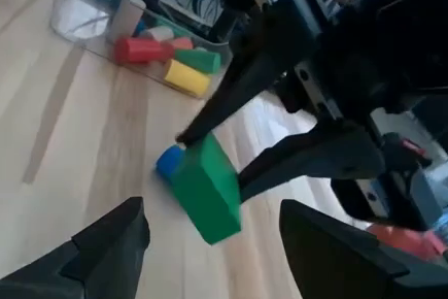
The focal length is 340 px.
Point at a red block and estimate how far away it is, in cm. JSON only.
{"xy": [136, 50], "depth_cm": 43.1}
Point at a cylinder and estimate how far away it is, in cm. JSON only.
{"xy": [128, 17], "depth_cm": 42.0}
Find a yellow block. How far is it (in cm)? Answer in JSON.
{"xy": [184, 76], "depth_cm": 45.5}
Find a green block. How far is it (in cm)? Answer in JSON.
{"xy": [203, 60], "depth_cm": 46.1}
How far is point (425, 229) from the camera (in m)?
0.168
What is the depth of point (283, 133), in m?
0.567
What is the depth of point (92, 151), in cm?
31.0
